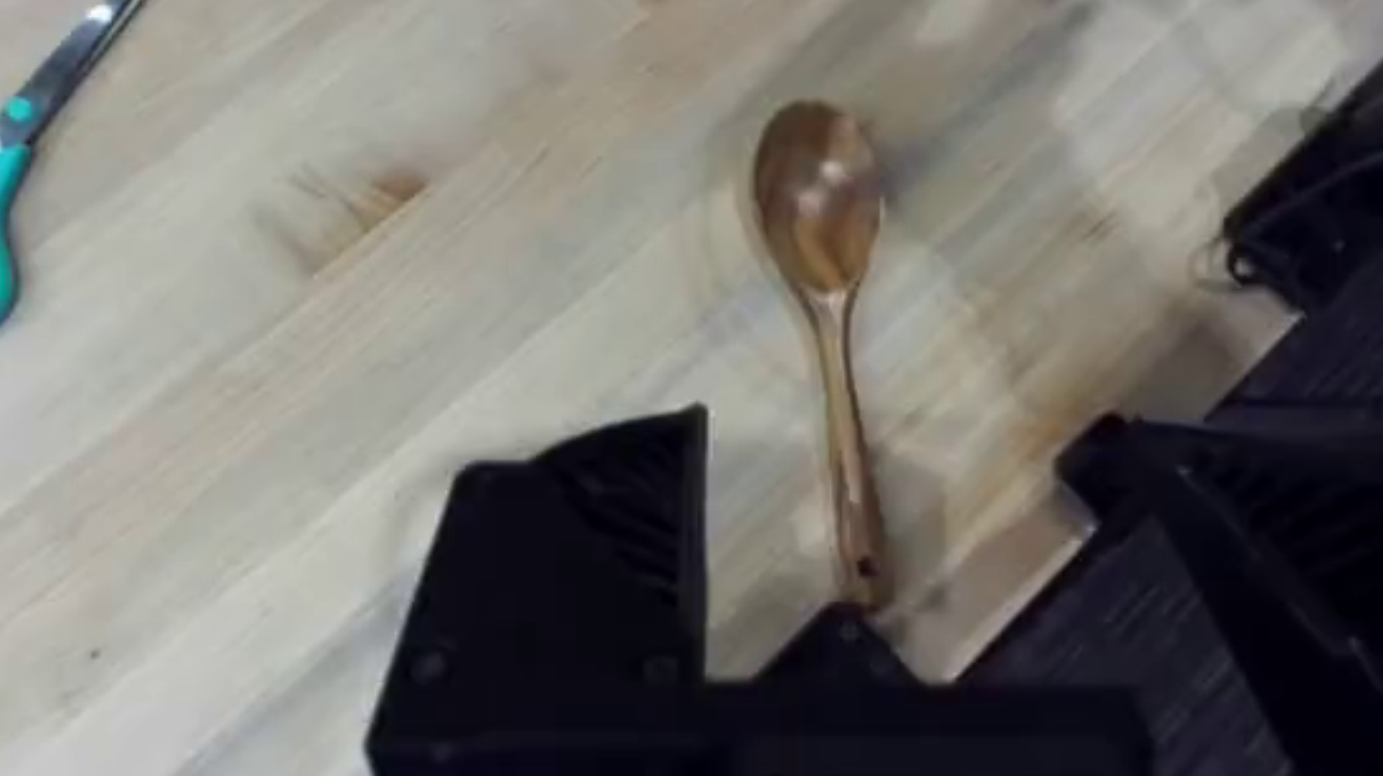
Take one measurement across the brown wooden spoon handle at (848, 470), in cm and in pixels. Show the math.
True span ≈ 15.2 cm
Edges: (824, 302), (868, 608)
Apparent span = √((868 - 824)² + (608 - 302)²) = 309 px
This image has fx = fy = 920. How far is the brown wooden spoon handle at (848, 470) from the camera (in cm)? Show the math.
Depth = focal length × true span / apparent span = 920 × 15.2 / 309 = 45.3 cm
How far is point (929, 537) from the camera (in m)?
0.469
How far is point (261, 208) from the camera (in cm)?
44.8
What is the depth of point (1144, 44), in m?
0.524
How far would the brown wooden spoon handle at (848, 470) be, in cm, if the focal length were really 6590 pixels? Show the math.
Depth = focal length × true span / apparent span = 6590 × 15.2 / 309 = 324.2 cm
